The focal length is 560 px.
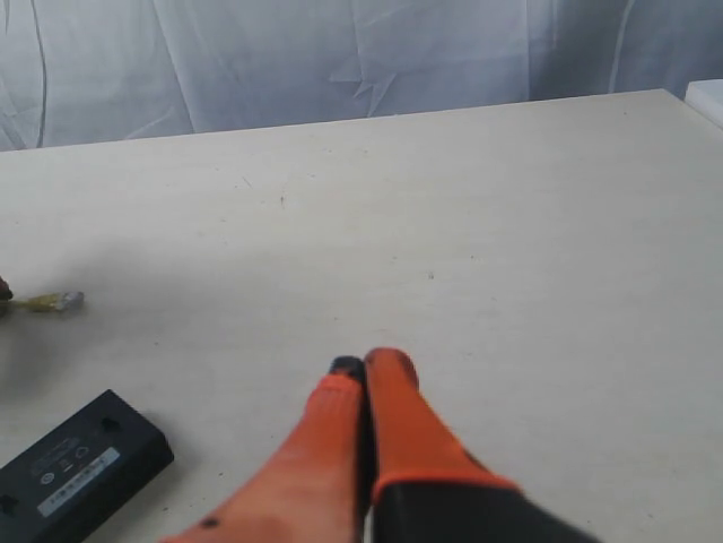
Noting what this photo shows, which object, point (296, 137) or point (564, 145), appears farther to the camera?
point (296, 137)

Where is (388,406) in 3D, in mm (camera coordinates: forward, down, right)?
(93, 26, 5)

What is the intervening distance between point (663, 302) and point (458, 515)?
368 mm

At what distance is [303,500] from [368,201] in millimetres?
460

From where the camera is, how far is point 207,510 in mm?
284

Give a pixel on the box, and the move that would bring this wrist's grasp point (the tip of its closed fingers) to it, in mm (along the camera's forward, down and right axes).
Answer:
[73, 471], offset (161, 78, -144)

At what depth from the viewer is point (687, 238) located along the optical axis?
1.415 ft

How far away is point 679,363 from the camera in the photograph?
0.33 meters

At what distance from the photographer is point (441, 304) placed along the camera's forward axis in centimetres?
39.4

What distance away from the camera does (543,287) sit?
1.308 ft

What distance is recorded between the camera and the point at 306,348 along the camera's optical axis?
1.217 feet

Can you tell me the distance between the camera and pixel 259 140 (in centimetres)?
65.9

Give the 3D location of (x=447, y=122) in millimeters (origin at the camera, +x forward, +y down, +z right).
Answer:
(652, -146, 103)

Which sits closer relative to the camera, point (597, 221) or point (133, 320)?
point (133, 320)

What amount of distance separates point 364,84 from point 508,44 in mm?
200

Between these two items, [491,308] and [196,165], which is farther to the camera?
[196,165]

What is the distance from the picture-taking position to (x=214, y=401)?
1.121 ft

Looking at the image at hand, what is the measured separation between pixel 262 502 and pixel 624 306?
364 mm
